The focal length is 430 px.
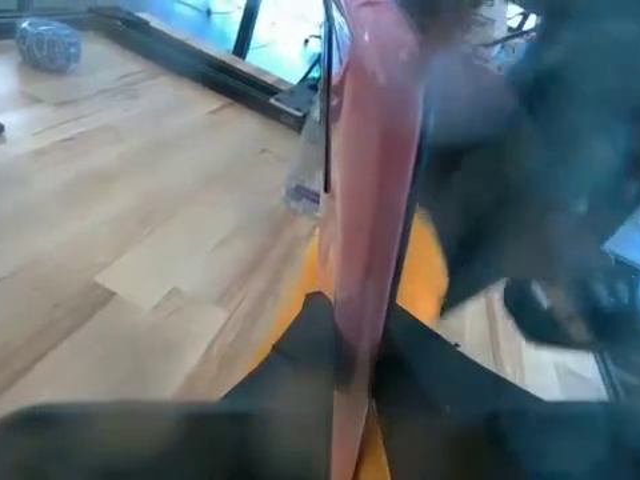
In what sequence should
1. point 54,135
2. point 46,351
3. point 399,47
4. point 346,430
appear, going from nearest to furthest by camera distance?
point 399,47 → point 346,430 → point 46,351 → point 54,135

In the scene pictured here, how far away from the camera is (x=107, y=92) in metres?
0.51

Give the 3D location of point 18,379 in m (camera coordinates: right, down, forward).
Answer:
(-0.158, 0.073, 0.221)

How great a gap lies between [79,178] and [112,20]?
408 mm

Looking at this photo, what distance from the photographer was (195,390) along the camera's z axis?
0.25m

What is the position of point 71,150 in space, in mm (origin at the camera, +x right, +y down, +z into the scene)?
(-231, -83, 395)

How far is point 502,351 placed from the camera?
39.6cm

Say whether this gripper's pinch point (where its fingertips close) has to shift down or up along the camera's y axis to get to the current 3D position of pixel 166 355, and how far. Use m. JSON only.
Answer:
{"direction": "down", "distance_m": 0.051}

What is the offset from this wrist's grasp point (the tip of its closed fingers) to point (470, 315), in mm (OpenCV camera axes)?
(138, 54, 314)

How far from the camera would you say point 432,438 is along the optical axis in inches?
2.53

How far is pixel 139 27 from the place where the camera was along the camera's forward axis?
666 mm

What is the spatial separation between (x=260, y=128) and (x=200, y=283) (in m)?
0.33

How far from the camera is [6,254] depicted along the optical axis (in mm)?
279

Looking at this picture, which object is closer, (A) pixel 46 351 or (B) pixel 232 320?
(A) pixel 46 351

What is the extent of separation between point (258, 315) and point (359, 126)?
0.27 meters

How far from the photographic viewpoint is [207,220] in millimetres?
389

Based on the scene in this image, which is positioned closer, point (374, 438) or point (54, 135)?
point (374, 438)

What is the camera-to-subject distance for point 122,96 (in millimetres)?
517

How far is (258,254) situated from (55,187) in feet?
0.57

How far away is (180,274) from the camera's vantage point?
1.065 ft

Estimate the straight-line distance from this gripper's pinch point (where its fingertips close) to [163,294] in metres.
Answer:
0.23

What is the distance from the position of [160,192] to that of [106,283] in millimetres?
128

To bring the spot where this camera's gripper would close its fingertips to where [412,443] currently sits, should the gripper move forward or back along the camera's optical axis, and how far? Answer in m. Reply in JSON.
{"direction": "back", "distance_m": 0.037}

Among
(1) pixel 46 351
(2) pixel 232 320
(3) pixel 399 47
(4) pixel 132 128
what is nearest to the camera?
(3) pixel 399 47

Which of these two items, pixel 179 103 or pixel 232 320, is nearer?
pixel 232 320

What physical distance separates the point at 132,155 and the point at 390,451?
41.5 centimetres

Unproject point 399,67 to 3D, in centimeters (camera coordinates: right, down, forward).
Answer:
(1.1, -2.5, 6.2)
